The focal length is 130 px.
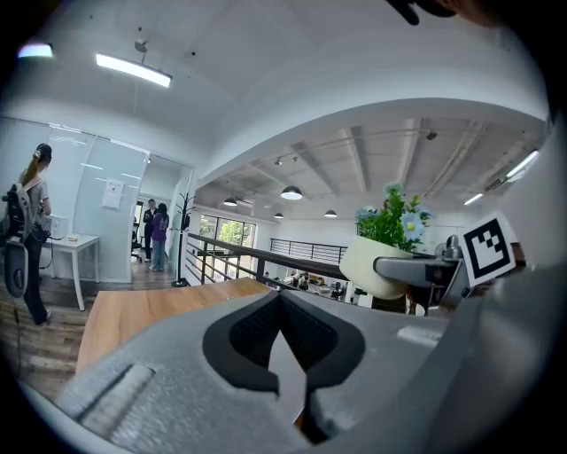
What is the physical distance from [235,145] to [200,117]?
63.51 inches

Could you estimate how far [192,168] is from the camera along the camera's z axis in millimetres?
2424

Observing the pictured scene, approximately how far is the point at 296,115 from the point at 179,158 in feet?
8.125

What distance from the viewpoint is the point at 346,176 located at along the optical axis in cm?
471.1

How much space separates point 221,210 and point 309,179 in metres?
4.187

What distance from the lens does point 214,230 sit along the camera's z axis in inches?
246.60

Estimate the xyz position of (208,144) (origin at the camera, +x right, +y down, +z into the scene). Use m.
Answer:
(-1.696, -1.859, 2.626)

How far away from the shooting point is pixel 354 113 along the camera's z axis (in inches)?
32.50

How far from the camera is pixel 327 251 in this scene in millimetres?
6722

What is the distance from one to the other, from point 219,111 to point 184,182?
1755 millimetres

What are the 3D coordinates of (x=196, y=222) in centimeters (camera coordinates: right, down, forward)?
(-374.1, -11.0, 530.5)

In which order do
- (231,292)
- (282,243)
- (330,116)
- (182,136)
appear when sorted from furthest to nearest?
(282,243)
(182,136)
(330,116)
(231,292)

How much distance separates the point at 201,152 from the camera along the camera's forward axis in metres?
2.528

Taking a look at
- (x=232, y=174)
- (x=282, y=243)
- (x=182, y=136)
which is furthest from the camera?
(x=282, y=243)

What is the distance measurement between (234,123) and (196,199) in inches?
161.32

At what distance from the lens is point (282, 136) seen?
4.130 feet

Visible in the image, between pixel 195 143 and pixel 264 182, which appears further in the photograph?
pixel 264 182

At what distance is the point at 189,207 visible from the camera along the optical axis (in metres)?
2.390

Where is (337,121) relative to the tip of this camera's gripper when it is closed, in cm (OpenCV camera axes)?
(47.9, -95.3, 84.2)

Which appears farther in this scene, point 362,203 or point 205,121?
point 362,203

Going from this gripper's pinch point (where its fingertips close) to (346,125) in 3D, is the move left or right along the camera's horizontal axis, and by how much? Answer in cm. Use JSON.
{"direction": "right", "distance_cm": 57.7}

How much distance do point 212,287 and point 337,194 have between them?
21.282 feet

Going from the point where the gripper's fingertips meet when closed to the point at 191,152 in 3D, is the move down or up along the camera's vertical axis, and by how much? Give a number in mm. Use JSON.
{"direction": "up", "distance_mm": 1600}

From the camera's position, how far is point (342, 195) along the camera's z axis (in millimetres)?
6414

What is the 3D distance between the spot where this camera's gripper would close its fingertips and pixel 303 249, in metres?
7.551

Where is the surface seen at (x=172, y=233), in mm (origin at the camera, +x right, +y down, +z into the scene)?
(-2935, 244, 3017)

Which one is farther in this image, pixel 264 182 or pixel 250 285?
pixel 264 182
